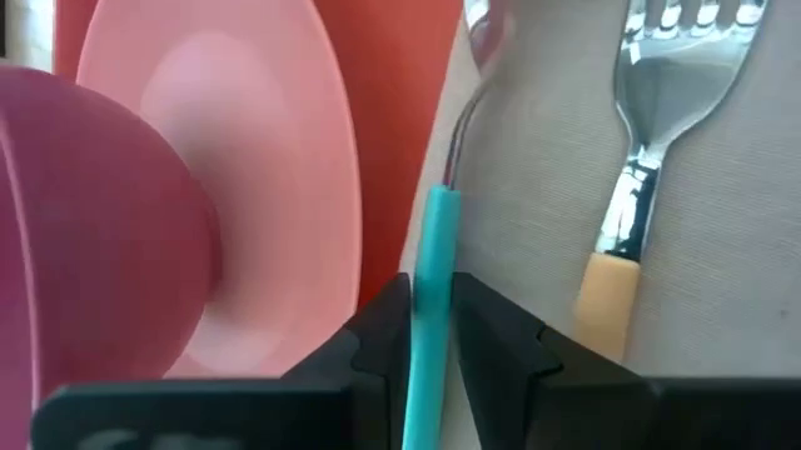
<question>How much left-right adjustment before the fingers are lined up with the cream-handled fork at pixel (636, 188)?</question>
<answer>right: 41 mm</answer>
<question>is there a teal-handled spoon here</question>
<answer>yes</answer>
